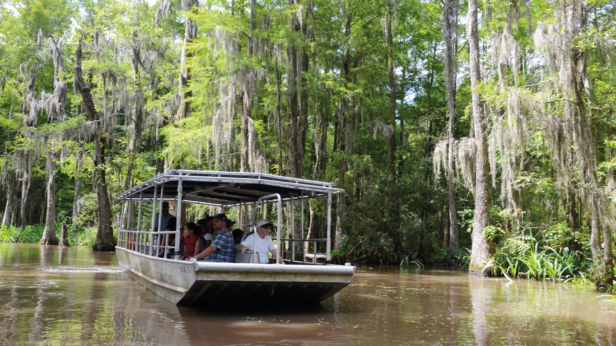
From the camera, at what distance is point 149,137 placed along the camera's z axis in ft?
116

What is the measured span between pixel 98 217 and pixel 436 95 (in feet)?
64.1

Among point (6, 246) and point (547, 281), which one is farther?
point (6, 246)

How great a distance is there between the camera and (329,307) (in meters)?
9.28

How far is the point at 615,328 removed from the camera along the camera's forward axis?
7.50 m

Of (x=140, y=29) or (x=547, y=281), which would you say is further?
(x=140, y=29)

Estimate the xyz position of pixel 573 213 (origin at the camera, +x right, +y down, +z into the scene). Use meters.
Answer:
(8.28, 1.27, 15.71)

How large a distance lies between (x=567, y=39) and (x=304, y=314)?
8.59 meters

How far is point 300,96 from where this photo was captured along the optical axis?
21266 mm

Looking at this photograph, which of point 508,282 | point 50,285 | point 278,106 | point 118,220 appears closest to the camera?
point 50,285

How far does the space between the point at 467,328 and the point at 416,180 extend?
15.9 metres

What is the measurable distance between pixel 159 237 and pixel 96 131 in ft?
55.1

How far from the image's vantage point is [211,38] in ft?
64.1

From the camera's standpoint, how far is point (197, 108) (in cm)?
2345

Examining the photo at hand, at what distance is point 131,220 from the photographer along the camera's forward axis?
1438cm

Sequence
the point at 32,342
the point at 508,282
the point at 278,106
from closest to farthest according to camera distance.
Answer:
the point at 32,342
the point at 508,282
the point at 278,106

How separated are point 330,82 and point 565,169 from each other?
34.4 ft

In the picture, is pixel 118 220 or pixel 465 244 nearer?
pixel 465 244

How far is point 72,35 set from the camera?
29.1 meters

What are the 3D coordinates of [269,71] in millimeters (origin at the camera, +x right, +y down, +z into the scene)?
(-1697, -4467, 22062)

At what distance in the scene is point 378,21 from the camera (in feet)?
81.3

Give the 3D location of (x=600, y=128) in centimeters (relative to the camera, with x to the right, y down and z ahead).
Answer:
(788, -119, 1357)

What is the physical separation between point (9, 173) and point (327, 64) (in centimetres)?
2313
